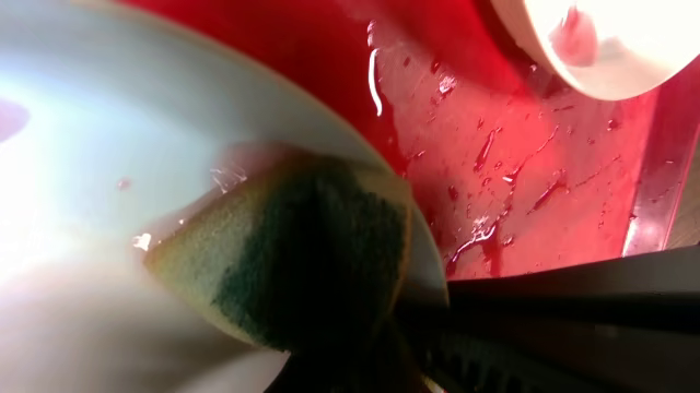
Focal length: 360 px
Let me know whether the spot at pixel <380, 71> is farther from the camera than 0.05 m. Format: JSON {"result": true}
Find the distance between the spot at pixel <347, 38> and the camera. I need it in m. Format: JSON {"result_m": 0.082}
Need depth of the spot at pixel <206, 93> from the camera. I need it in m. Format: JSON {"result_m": 0.066}
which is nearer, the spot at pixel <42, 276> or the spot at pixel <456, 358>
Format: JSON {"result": "spot at pixel <42, 276>"}
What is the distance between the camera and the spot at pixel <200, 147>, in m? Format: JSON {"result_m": 0.068}
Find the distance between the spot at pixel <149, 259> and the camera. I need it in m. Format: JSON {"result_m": 0.069}
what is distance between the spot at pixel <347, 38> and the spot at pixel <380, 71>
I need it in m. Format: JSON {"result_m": 0.012}
